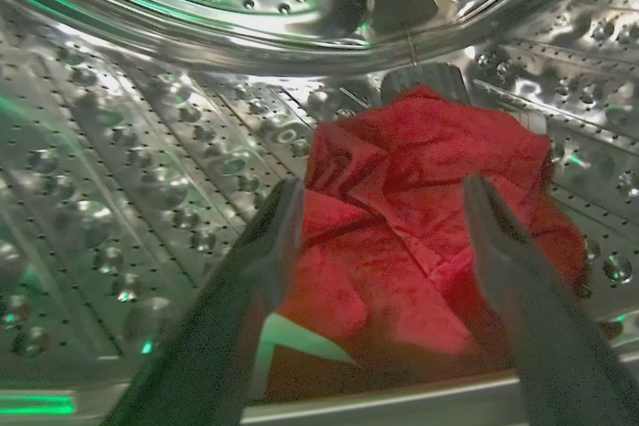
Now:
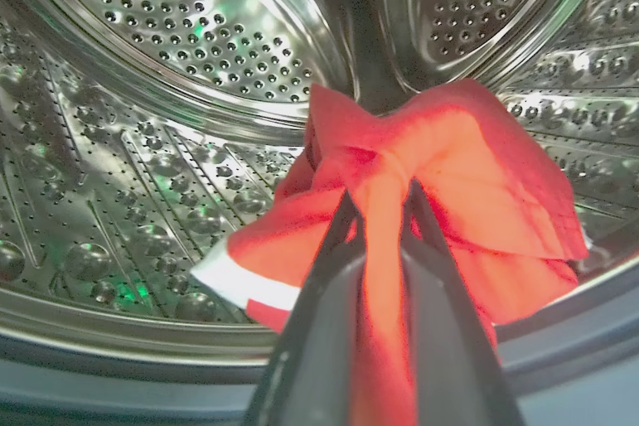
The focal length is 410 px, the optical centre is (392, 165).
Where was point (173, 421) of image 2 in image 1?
out of view
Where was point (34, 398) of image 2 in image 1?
out of view
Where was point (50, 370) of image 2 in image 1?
out of view
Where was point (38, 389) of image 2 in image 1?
out of view
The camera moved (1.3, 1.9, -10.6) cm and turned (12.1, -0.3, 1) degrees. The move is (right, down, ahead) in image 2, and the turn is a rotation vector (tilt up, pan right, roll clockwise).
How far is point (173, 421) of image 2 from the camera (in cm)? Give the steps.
Match in image 1: out of view, so can't triangulate
Depth: about 16.1 cm
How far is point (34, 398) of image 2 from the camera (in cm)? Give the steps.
Match in image 1: out of view, so can't triangulate
Depth: about 13.6 cm
